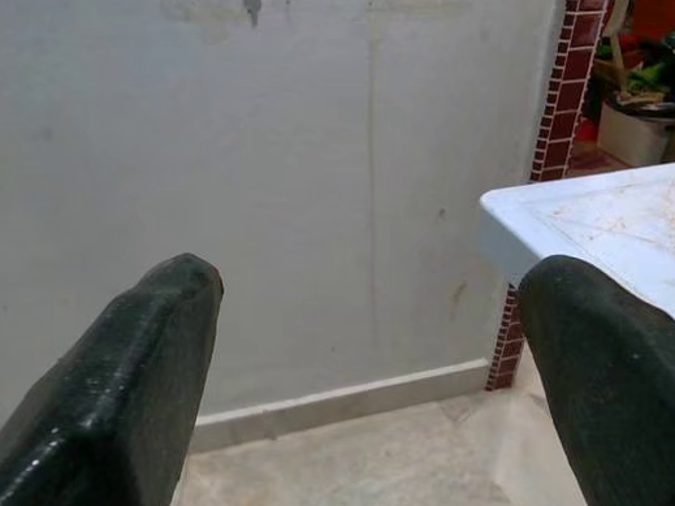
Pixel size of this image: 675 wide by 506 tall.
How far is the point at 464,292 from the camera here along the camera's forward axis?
3.598 ft

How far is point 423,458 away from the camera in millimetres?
1100

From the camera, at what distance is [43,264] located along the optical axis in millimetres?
831

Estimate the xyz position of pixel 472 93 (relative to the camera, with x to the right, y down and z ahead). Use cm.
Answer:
(22.4, -26.7, 88.5)

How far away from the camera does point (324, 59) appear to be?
795mm

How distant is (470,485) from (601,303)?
3.581 ft

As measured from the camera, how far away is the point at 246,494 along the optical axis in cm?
103.1

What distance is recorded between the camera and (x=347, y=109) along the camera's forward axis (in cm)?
84.4

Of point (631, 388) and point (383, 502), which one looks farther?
point (383, 502)

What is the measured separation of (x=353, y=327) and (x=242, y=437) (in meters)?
0.34

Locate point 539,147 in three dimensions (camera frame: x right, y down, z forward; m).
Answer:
(0.357, -0.188, 0.948)

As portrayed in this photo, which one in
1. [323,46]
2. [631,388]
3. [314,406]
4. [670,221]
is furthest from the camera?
[314,406]

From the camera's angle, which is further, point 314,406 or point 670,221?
point 314,406

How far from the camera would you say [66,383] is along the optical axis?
0.199 ft

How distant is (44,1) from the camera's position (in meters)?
0.65

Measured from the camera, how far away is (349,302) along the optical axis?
1.03 meters

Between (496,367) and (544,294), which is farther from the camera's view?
(496,367)

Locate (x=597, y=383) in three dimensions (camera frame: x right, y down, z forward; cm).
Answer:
(3.7, 1.9, 7.7)

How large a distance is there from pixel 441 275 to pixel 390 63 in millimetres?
428

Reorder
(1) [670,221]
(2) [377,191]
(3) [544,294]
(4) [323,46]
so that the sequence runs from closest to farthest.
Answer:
(3) [544,294], (1) [670,221], (4) [323,46], (2) [377,191]

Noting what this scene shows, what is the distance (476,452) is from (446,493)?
0.402 ft

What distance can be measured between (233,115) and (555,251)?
0.56m

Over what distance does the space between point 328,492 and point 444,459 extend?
9.75 inches
